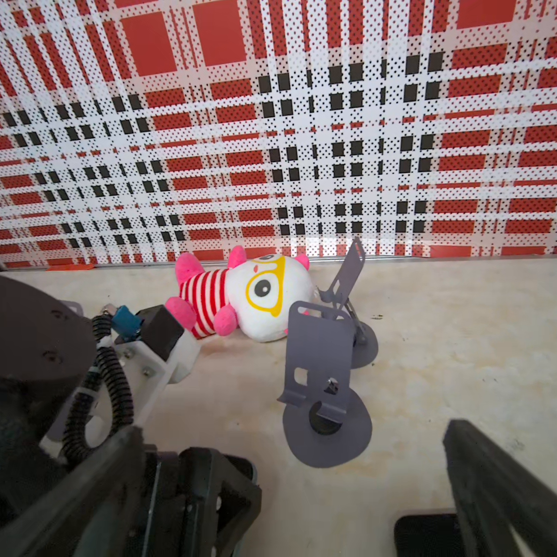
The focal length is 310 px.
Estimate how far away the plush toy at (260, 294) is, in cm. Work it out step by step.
Physical size ≈ 17.6 cm
Edge pixels: (179, 290), (312, 297)
Size in pixels = √((312 − 179)² + (297 − 290)²) = 133 px
Distance = focal length × physical size ÷ size in pixels = 310 × 17.6 ÷ 133 = 41.0 cm
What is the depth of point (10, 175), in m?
0.619
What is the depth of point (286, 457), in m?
0.278
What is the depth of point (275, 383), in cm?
34.7
